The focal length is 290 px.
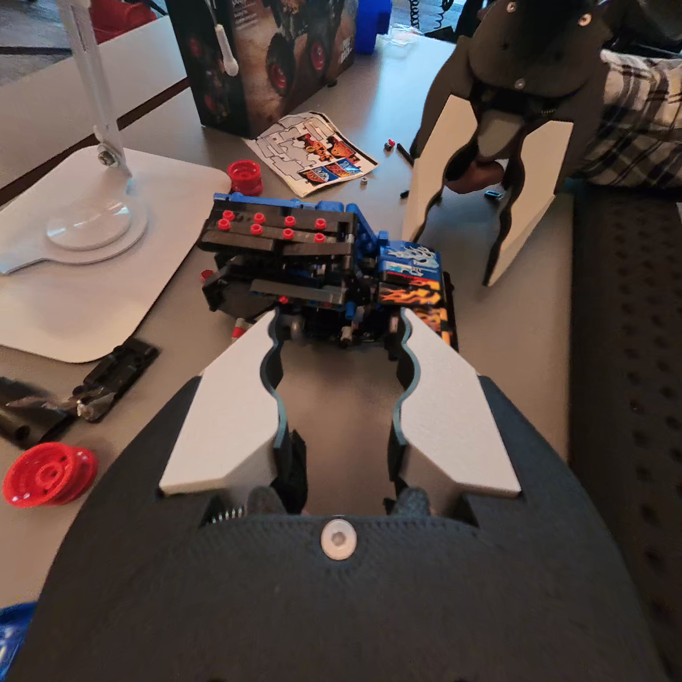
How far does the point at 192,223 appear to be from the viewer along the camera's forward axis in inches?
10.33

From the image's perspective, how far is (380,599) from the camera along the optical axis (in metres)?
0.043

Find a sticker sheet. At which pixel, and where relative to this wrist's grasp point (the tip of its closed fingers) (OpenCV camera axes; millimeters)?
[313,151], offset (-32, -206, 182)

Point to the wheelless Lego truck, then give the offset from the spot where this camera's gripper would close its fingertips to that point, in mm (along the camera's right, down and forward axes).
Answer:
[324, 265], offset (-9, -25, 2)

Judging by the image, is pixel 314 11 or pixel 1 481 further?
pixel 314 11

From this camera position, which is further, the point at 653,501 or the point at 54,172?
the point at 54,172

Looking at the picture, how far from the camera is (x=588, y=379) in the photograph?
20.6 centimetres

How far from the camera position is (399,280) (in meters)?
0.172

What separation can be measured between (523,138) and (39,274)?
1.182 feet

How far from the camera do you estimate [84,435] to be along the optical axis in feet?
0.579

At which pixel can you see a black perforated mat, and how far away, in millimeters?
(627,332), 218 millimeters

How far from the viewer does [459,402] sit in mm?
81

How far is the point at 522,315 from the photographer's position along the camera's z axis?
0.802 feet

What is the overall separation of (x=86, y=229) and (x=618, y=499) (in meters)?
0.419

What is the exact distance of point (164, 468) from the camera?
64 millimetres

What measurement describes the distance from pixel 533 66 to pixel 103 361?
1.068ft

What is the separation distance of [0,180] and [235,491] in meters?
0.412

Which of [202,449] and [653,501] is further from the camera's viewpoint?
[653,501]

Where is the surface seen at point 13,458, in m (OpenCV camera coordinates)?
(-0.192, 0.069, 0.168)

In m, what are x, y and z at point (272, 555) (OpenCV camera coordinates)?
(-0.011, 0.035, 0.047)
